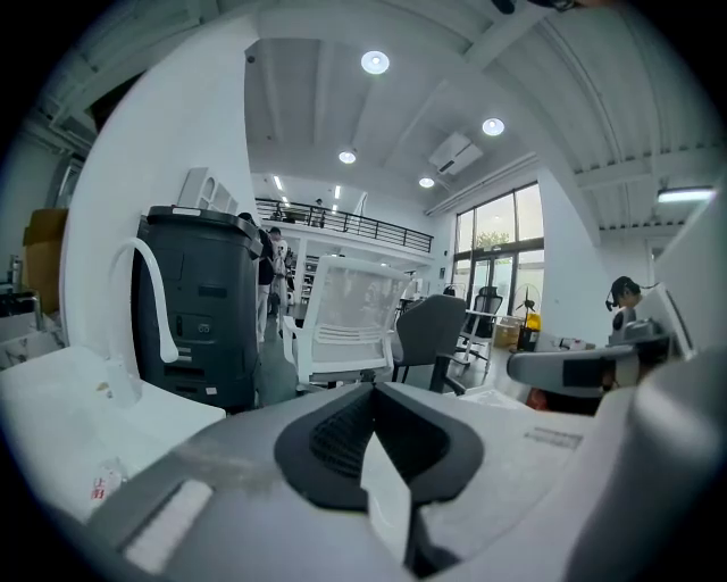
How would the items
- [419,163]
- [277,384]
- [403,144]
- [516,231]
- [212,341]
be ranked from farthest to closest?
[419,163]
[403,144]
[516,231]
[277,384]
[212,341]

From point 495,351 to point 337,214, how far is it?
602.6cm

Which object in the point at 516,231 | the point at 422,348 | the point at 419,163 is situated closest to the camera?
the point at 422,348

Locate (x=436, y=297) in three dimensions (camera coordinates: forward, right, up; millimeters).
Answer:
(795, 341, -14)

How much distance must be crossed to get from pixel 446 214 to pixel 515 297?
3706 mm

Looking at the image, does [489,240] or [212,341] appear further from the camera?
[489,240]

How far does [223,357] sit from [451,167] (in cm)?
599.5

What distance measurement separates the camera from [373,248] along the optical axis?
5668mm

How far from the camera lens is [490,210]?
4152mm

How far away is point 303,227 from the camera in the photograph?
16.879 feet

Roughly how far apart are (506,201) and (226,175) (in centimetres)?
617.3

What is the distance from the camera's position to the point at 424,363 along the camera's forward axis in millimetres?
892

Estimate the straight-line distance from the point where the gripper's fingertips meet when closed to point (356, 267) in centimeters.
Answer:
55.0

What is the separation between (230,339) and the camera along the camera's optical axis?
61.8cm

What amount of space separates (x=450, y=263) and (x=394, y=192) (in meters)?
3.11

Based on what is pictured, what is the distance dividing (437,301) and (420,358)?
1.067 ft

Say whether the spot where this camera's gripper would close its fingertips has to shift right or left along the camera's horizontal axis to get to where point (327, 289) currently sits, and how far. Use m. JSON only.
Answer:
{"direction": "left", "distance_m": 0.157}

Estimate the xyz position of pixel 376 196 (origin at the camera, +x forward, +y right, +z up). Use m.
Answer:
(5.666, 0.369, 3.547)

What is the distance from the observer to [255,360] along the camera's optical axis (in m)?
0.82

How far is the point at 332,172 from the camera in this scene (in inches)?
189.96

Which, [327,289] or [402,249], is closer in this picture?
[327,289]

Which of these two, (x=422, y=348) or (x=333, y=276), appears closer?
(x=333, y=276)

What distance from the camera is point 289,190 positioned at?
5.15 m

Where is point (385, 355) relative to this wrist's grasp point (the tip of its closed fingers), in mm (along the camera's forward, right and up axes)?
(730, 90, -256)

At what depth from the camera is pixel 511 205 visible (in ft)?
11.34

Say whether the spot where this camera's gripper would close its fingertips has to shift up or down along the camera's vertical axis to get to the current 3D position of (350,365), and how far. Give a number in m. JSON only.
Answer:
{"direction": "down", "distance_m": 0.260}

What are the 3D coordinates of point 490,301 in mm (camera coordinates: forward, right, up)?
(2179, 1803, -108)
